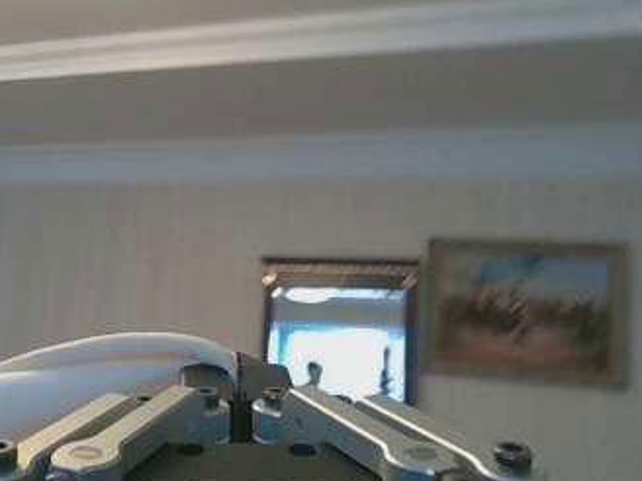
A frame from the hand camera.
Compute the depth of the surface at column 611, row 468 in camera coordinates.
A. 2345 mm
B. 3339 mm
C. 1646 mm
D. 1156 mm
B

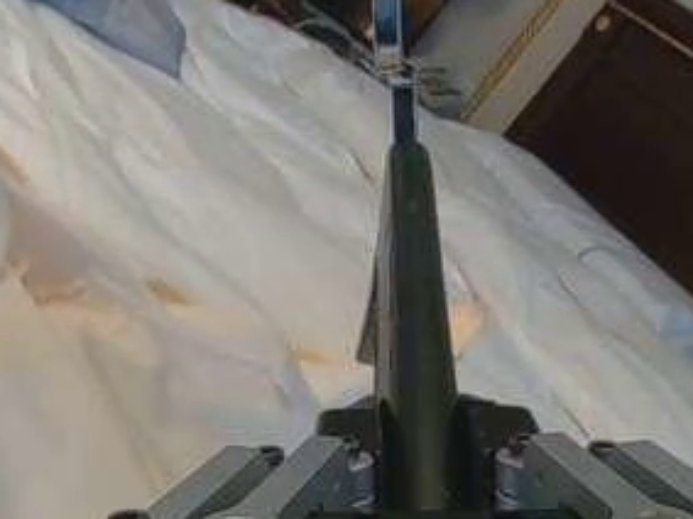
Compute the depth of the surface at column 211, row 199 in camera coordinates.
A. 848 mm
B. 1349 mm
A

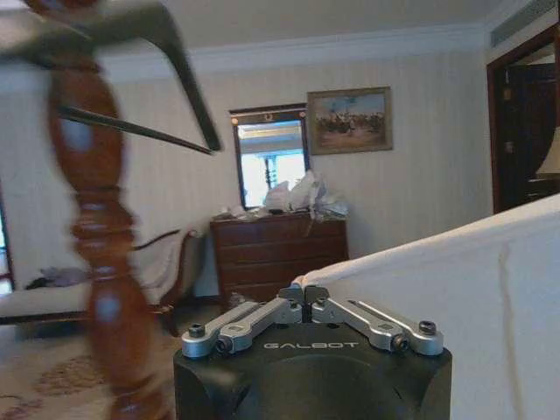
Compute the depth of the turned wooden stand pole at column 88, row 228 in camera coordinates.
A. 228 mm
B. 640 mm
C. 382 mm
C

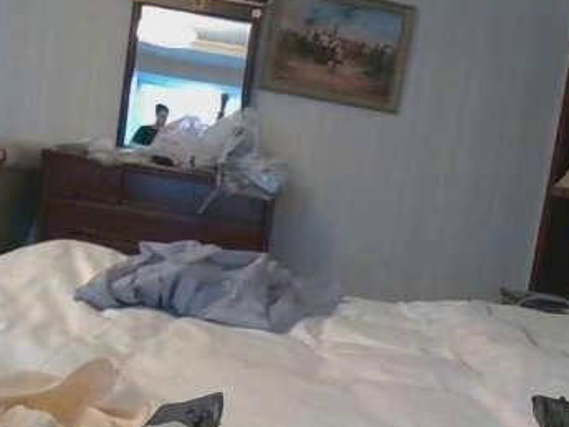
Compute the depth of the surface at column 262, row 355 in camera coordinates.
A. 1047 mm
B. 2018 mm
A

